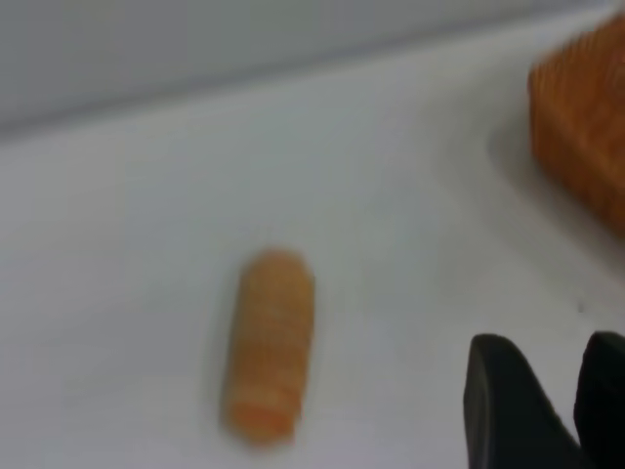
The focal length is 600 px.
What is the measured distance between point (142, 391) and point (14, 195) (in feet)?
0.74

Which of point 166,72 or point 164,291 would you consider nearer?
point 164,291

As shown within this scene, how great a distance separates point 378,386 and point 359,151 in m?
0.24

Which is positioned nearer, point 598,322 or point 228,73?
point 598,322

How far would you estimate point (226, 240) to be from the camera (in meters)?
0.53

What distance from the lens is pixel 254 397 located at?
0.41 meters

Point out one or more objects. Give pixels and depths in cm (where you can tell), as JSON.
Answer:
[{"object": "long bread", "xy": [269, 342], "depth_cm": 43.4}, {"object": "basket", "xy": [586, 128]}]

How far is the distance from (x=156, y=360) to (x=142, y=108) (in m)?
0.28

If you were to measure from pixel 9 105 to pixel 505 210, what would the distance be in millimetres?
483

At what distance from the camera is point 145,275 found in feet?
1.65

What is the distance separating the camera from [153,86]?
0.62m

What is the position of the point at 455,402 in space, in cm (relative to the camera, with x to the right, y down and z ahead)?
(10.6, 12.4, 46.6)

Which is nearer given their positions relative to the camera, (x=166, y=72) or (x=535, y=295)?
(x=535, y=295)

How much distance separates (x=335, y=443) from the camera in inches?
17.36

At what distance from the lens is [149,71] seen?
601 mm

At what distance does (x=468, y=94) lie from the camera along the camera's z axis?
0.66 meters

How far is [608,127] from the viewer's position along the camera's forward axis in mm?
591

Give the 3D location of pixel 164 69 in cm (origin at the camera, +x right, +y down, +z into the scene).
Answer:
(-15.5, -17.3, 60.5)
